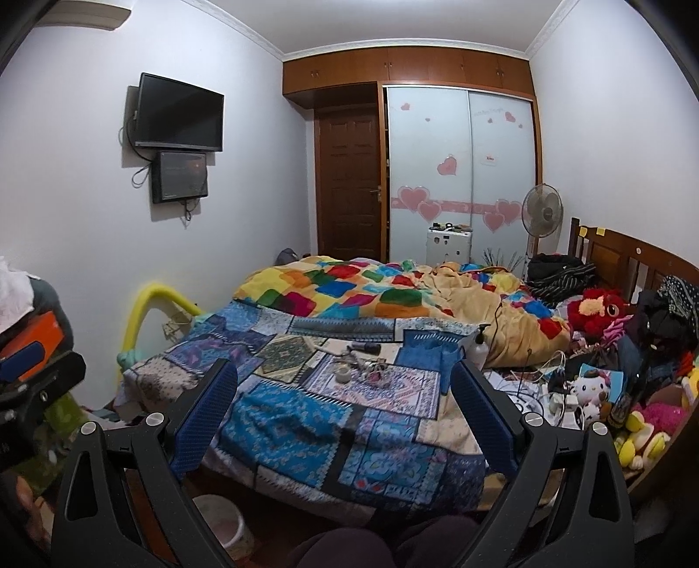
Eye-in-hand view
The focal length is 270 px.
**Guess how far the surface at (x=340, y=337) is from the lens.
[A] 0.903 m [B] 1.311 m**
[A] 0.903 m

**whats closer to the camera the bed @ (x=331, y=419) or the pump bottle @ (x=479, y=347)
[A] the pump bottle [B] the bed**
[B] the bed

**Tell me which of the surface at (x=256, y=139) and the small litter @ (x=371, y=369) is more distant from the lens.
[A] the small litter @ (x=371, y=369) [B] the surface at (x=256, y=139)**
[B] the surface at (x=256, y=139)

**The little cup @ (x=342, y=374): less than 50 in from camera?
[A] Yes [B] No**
[A] Yes

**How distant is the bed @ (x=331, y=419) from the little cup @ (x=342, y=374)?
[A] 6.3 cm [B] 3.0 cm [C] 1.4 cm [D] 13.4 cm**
[D] 13.4 cm

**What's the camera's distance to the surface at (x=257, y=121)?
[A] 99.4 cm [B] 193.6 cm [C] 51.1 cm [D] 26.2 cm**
[B] 193.6 cm

